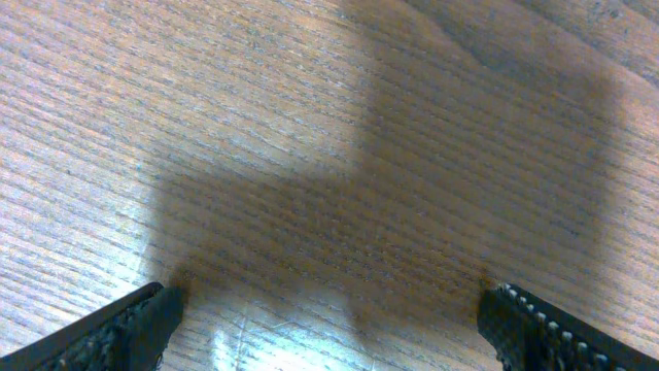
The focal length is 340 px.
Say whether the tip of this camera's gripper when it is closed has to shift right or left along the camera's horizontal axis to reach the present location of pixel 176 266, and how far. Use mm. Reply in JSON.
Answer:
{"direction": "left", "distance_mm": 44}

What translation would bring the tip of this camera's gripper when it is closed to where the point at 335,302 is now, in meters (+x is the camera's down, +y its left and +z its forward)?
(0.001, -0.002, 0.004)

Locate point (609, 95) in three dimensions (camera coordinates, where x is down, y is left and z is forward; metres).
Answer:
(-0.027, -0.082, 0.098)

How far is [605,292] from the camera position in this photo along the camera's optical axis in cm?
10.1

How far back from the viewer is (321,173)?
0.097 metres

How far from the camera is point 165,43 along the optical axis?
94 mm

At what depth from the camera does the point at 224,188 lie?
97 millimetres

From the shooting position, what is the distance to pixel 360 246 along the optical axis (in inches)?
3.87

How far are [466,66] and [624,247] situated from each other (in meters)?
0.073

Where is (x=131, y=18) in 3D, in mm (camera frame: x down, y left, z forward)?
(-47, 57, 93)

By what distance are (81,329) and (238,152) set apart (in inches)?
2.12

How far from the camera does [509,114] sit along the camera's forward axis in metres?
0.098

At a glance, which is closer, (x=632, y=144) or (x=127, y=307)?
(x=127, y=307)

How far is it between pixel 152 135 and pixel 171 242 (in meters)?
0.031

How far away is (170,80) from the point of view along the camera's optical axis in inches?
3.72

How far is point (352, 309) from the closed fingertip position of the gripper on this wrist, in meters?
0.009

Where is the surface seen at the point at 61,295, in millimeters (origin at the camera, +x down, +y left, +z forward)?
(32, 79, 97)

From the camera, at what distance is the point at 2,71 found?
9.3cm

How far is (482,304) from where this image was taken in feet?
0.327

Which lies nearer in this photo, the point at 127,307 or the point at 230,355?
the point at 127,307

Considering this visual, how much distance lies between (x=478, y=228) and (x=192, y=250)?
8.4 cm

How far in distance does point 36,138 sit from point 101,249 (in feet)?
0.119

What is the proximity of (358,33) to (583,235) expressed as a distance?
9.0 centimetres
